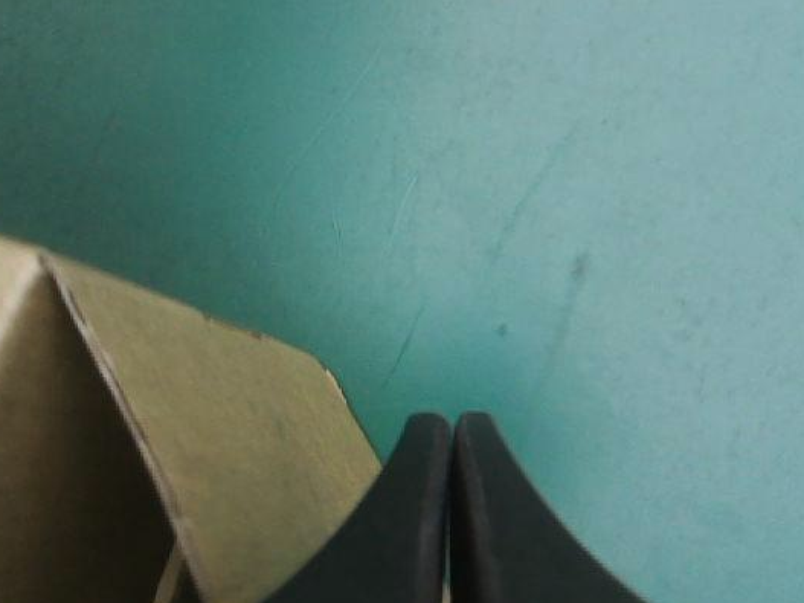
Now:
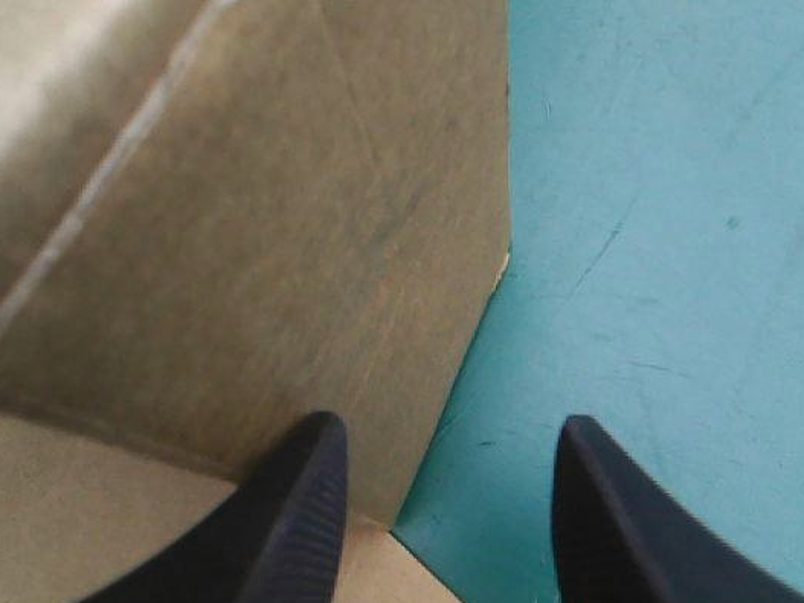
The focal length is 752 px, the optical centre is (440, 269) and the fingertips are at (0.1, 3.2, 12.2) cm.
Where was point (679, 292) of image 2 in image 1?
[464, 395]
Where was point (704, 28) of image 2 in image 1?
[469, 143]
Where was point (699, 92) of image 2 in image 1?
[469, 207]
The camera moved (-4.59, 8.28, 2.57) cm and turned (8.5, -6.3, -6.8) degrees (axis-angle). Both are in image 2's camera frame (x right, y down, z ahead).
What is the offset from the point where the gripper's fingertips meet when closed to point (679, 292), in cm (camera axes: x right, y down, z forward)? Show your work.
Same point in image 1: (464, 395)
Lens distortion: small
Without the rotation = (464, 395) rotated by (-8.5, 6.3, 6.8) degrees = (527, 522)
Shift in y = 522 - 292 = 230 px
Pixels from centre = 522 - 269 = 253 px
Depth = (focal length * move down - pixels from centre * move ahead) / shift = (752 * 8.28 - 253 * 2.57) / 230 = (6226.56 - 650.21) / 230 = 5576.35 / 230 = 24.2 cm
Right of the camera = (x - centre x) * depth / focal length = (679 - 440) * 24.2 / 752 = 7.7 cm
Down from the camera = (y - centre y) * depth / focal length = (292 - 269) * 24.2 / 752 = 0.7 cm
Offset = (right, down, depth) - fingertips = (7.7, 0.7, 24.2) - (0.1, 3.2, 12.2) = (7.6, -2.5, 12.0) cm
Between the fingers? no
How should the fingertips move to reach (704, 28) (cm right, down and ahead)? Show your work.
Same point in image 1: (469, 143)
Lens distortion: small
Without the rotation = (469, 143) rotated by (-8.5, 6.3, 6.8) degrees = (560, 264)
Shift in y = 264 - 28 = 236 px
Pixels from centre = 264 - 269 = -5 px
Depth = (focal length * move down - pixels from centre * move ahead) / shift = (752 * 8.28 - (-5) * 2.57) / 236 = (6226.56 - (-12.85)) / 236 = 6239.41 / 236 = 26.4 cm
Right of the camera = (x - centre x) * depth / focal length = (704 - 440) * 26.4 / 752 = 9.3 cm
Down from the camera = (y - centre y) * depth / focal length = (28 - 269) * 26.4 / 752 = -8.5 cm
Offset = (right, down, depth) - fingertips = (9.3, -8.5, 26.4) - (0.1, 3.2, 12.2) = (9.2, -11.7, 14.2) cm
Between the fingers? no
